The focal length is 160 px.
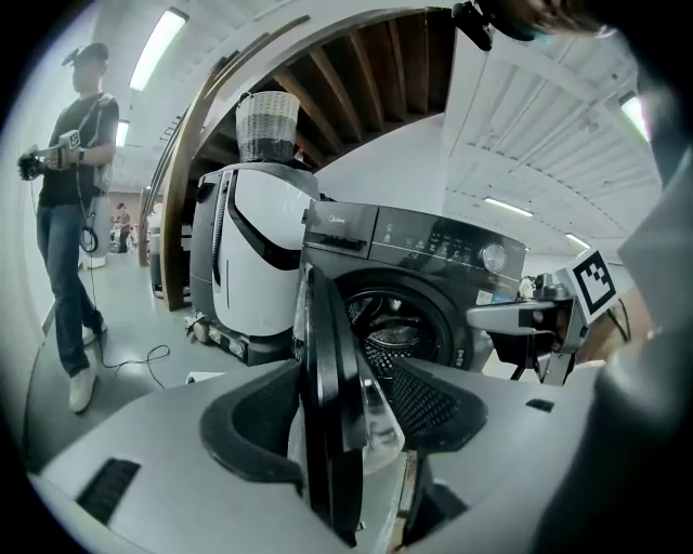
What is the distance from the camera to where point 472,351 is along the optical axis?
339mm

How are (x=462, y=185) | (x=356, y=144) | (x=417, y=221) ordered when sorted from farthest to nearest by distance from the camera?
1. (x=462, y=185)
2. (x=356, y=144)
3. (x=417, y=221)

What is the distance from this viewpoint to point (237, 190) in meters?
0.601

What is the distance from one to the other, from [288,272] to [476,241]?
2.348 ft

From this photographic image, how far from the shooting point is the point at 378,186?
1658 mm

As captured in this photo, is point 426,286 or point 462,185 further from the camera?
point 462,185

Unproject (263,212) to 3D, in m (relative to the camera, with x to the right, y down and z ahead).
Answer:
(-0.352, -0.278, 0.626)

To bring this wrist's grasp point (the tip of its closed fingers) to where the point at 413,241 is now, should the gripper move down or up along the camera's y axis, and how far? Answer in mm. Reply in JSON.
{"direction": "up", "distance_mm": 136}

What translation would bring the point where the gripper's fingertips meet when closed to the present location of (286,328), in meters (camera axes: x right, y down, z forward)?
(-0.309, 0.202, 0.665)

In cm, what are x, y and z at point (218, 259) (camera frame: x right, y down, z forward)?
(-60.5, -8.8, 65.5)

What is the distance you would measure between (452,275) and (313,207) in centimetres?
40.3

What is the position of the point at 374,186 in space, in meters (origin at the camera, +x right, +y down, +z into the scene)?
(0.309, -1.017, 1.668)

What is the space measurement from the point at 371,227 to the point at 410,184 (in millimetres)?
1634

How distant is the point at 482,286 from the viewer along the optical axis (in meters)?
0.316

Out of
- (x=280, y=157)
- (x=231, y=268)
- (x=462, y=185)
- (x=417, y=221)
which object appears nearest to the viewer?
(x=417, y=221)

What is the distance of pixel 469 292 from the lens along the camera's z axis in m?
0.327

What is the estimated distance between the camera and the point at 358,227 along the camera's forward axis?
0.393m

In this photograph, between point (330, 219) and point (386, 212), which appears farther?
point (330, 219)

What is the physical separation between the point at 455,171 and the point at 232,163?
356.7 centimetres

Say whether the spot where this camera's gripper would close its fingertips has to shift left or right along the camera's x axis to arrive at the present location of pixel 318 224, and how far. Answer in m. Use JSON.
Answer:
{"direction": "left", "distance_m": 0.084}

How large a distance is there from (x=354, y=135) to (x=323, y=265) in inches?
72.00

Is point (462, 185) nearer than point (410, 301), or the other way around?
point (410, 301)

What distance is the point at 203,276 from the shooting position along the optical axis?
706 millimetres

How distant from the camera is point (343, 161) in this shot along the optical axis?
168.0 cm

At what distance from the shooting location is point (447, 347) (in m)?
0.365

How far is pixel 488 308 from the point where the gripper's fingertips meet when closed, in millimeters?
155

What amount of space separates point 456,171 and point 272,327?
12.403 ft
